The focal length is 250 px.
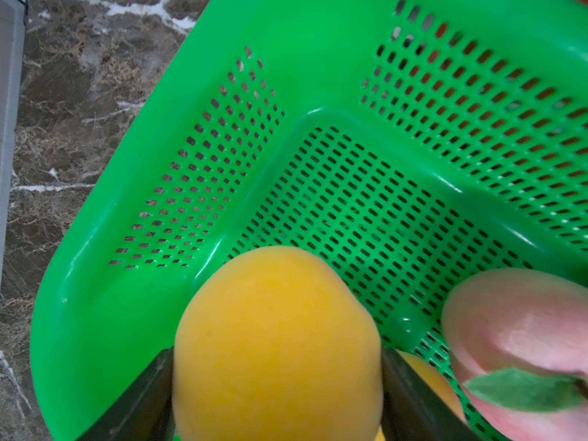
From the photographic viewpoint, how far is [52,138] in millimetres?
216

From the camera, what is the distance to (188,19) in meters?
0.209

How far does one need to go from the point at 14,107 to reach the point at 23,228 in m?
0.153

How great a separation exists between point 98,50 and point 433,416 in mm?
326

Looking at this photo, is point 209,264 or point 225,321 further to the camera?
point 209,264

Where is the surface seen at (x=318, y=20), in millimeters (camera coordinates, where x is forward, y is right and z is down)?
(123, 11, -92)

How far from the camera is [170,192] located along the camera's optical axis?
0.424ft

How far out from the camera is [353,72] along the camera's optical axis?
155 millimetres

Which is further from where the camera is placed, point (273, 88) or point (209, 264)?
point (209, 264)

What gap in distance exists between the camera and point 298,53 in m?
0.139

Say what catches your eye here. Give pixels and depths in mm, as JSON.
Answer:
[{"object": "green basket", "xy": [308, 68], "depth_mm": 153}]

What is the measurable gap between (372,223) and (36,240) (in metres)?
0.302

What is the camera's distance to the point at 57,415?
106 mm

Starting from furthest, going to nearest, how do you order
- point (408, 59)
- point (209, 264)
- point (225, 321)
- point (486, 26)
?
point (209, 264) > point (408, 59) > point (486, 26) > point (225, 321)

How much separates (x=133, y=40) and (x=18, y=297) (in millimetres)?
249

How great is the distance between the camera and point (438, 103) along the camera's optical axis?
0.145 meters

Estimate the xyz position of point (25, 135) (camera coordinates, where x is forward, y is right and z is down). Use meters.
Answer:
(0.217, -0.257, -0.077)

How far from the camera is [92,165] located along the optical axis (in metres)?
0.212
